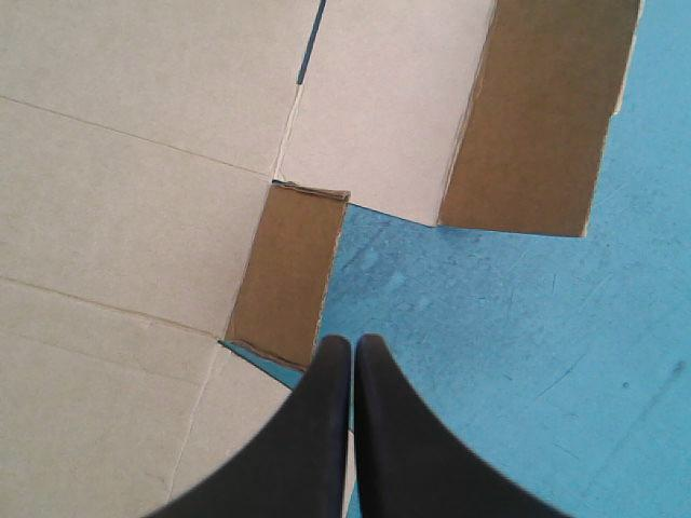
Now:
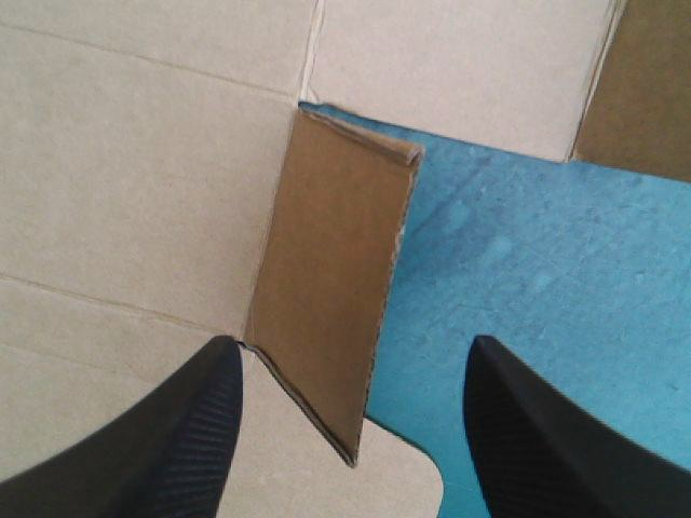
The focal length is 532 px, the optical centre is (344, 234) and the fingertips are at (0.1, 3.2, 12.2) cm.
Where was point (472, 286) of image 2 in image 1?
[380, 305]
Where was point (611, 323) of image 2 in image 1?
[467, 332]
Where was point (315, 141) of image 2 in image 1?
[285, 200]
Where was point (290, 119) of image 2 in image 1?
[267, 190]
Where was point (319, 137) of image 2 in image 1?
[288, 197]
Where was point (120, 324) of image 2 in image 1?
[134, 328]
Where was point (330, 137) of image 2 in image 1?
[296, 195]
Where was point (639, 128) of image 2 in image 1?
[470, 203]
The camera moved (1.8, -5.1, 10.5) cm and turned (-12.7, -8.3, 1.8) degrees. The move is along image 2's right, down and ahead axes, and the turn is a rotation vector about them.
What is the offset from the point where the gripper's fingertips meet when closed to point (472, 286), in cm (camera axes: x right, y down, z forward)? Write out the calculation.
Match in image 1: (380, 305)
Lens distortion: small
Without the rotation = (380, 305) rotated by (12.7, 8.3, -1.8) degrees = (459, 184)
Disparity in y = 184 - 286 = -102 px
Pixels from centre = 184 - 234 = -50 px
Depth = (focal length · move down - pixels from centre · move ahead) / disparity = (532 · (-5.1) - (-50) · 10.5) / (-102) = (-2713.2 - (-525)) / (-102) = -2188.2 / (-102) = 21.5 cm
Right of the camera = (x - centre x) · depth / focal length = (472 - 344) · 21.5 / 532 = 5.2 cm
Down from the camera = (y - centre y) · depth / focal length = (286 - 234) · 21.5 / 532 = 2.1 cm
Offset = (right, down, depth) - fingertips = (5.2, 2.1, 21.5) - (0.1, 3.2, 12.2) = (5.1, -1.1, 9.3) cm
If I closed now, would that point be between the fingertips? no
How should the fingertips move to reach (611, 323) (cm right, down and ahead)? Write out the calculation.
Match in image 1: (467, 332)
Lens distortion: small
Without the rotation = (467, 332) rotated by (12.7, 8.3, -1.8) degrees = (551, 209)
Disparity in y = 209 - 323 = -114 px
Pixels from centre = 209 - 234 = -25 px
Depth = (focal length · move down - pixels from centre · move ahead) / disparity = (532 · (-5.1) - (-25) · 10.5) / (-114) = (-2713.2 - (-262.5)) / (-114) = -2450.7 / (-114) = 21.5 cm
Right of the camera = (x - centre x) · depth / focal length = (611 - 344) · 21.5 / 532 = 10.8 cm
Down from the camera = (y - centre y) · depth / focal length = (323 - 234) · 21.5 / 532 = 3.6 cm
Offset = (right, down, depth) - fingertips = (10.8, 3.6, 21.5) - (0.1, 3.2, 12.2) = (10.7, 0.4, 9.3) cm
If I closed now, would that point be between the fingertips? no
